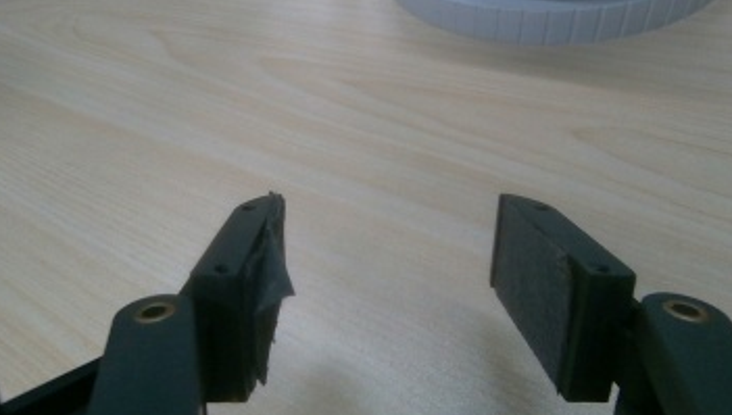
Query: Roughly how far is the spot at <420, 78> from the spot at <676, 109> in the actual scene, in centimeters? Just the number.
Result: 11.0
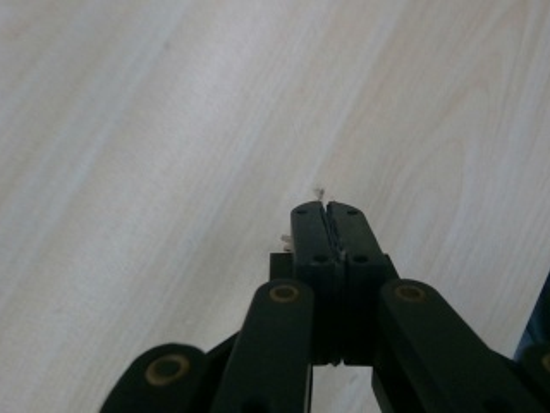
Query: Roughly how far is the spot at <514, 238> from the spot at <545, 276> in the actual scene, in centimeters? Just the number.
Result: 2.2
